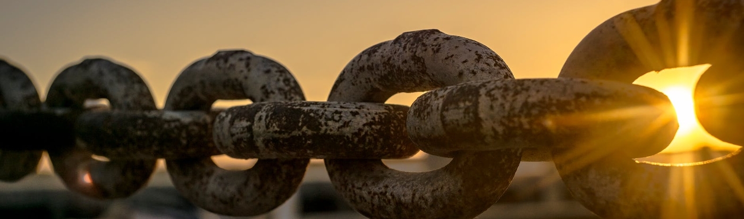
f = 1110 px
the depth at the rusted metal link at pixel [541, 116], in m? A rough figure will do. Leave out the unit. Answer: 0.58
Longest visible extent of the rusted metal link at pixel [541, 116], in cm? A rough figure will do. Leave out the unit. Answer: 14
